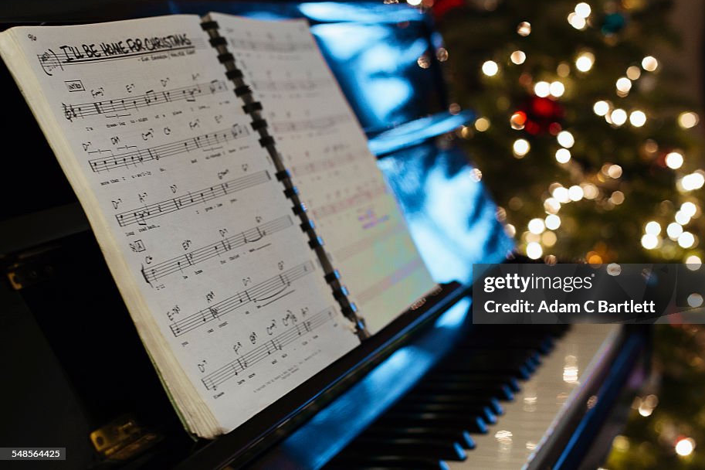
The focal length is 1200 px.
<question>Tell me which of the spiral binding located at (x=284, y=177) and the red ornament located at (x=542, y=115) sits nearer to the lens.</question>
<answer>The spiral binding</answer>
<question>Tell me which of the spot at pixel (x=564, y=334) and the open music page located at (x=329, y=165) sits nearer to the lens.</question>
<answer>The open music page located at (x=329, y=165)</answer>
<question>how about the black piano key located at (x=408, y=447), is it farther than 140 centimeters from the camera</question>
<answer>No</answer>
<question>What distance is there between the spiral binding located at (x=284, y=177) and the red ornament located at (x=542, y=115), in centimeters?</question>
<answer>Around 97.9 centimeters</answer>
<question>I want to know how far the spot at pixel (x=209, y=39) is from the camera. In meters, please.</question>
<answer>Around 0.879 meters</answer>
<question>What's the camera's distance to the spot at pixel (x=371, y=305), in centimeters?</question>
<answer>Around 89.1 centimeters</answer>
